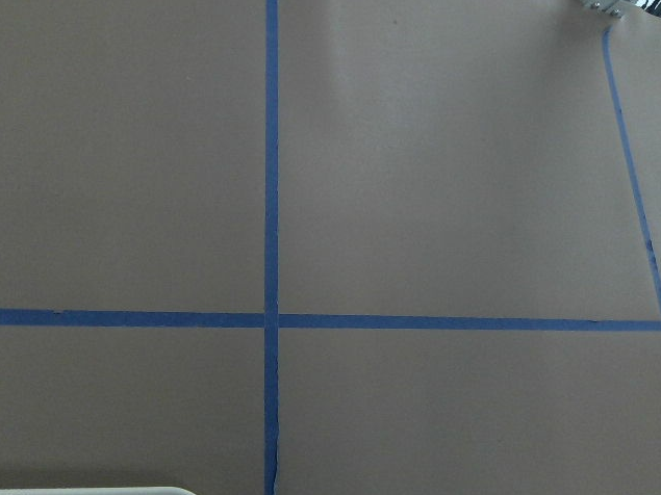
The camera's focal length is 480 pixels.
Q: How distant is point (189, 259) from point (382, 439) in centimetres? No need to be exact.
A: 19
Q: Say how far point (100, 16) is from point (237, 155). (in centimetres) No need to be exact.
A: 14
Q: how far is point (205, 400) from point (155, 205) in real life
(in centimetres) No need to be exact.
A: 14
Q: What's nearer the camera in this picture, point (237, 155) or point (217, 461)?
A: point (217, 461)
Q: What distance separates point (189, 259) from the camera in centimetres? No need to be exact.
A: 33
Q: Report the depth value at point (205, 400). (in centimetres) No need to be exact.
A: 31
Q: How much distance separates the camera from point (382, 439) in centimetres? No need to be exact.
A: 35
